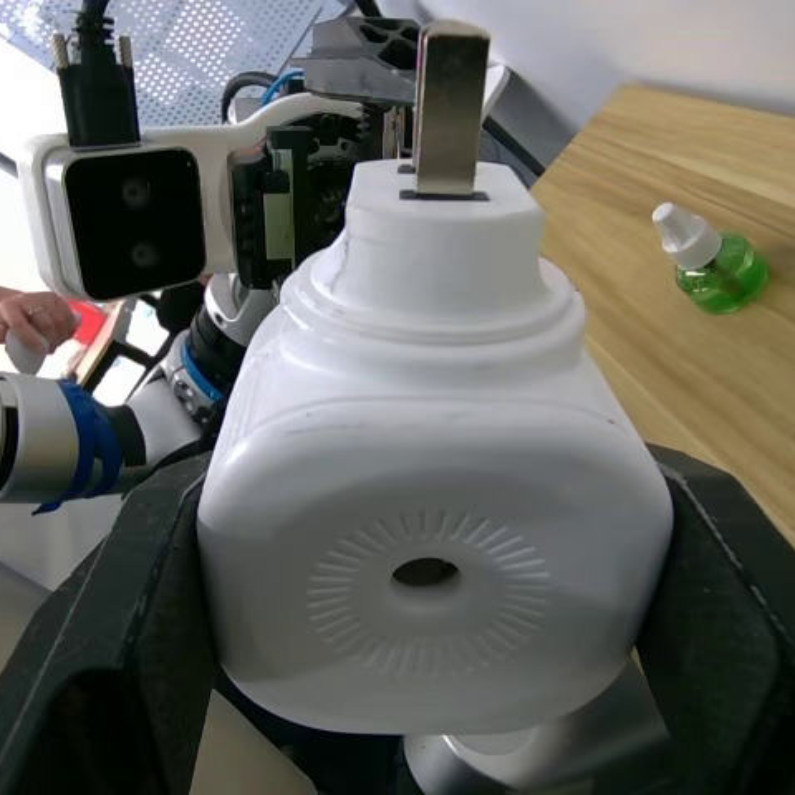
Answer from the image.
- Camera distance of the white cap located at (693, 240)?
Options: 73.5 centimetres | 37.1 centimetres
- 37.1 centimetres
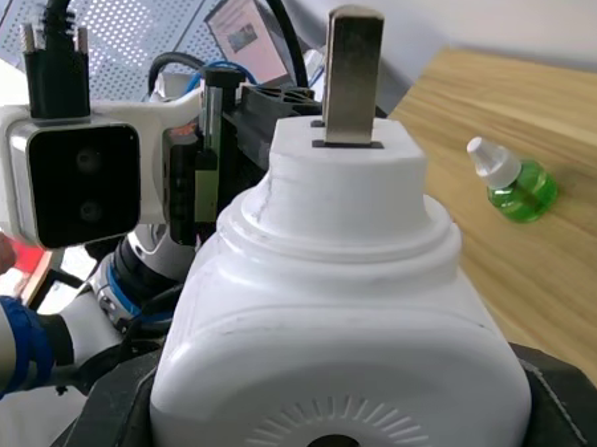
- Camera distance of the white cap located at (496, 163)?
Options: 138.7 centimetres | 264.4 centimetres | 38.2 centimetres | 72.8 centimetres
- 38.2 centimetres
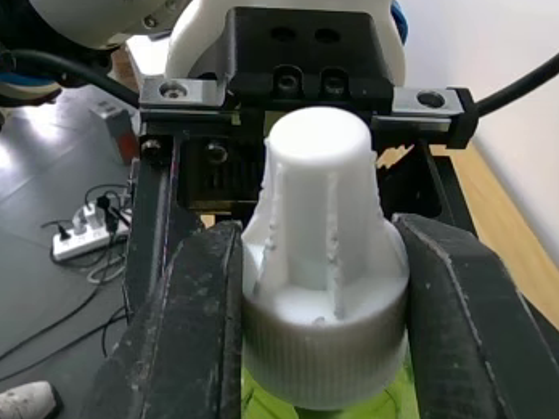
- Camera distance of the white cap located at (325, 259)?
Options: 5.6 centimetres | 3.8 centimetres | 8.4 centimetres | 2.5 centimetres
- 8.4 centimetres
